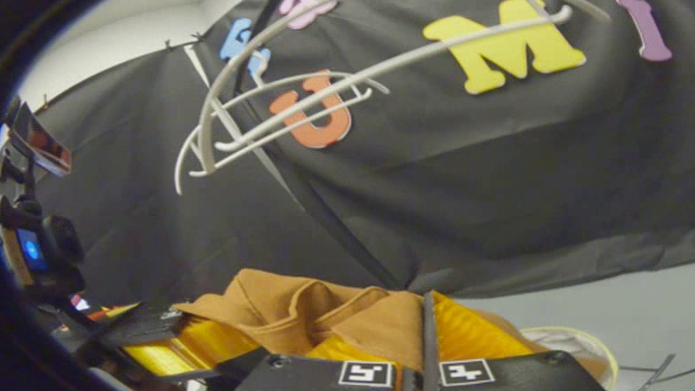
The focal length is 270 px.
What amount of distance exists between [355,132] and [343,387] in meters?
0.937

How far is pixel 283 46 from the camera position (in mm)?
789

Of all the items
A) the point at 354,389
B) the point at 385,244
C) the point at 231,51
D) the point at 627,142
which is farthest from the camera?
the point at 385,244

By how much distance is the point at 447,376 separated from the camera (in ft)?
0.189

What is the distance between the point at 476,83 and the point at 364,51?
13.91 inches

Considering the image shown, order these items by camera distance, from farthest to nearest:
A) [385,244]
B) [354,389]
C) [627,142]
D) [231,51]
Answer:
1. [385,244]
2. [231,51]
3. [627,142]
4. [354,389]

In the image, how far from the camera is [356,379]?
62mm

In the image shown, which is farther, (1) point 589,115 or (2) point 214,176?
(2) point 214,176

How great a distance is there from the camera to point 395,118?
32.69 inches

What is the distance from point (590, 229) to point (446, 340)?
1.064 meters

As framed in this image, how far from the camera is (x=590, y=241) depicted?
0.724 m

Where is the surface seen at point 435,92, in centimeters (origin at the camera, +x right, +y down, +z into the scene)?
(23.8, -34.8, 70.4)

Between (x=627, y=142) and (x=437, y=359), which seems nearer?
(x=437, y=359)

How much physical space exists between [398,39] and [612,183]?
861 mm

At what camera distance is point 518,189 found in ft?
2.538

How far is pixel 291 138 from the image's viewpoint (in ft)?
3.616

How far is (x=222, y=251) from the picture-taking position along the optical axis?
97.2 centimetres

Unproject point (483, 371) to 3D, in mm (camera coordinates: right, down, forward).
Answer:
(37, 61, 56)

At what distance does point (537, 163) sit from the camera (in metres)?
0.678

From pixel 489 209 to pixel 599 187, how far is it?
437 millimetres

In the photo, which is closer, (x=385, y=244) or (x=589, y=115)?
(x=589, y=115)

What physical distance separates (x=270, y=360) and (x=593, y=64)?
2.776ft

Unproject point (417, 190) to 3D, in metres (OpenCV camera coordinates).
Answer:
(0.259, -0.022, 0.989)
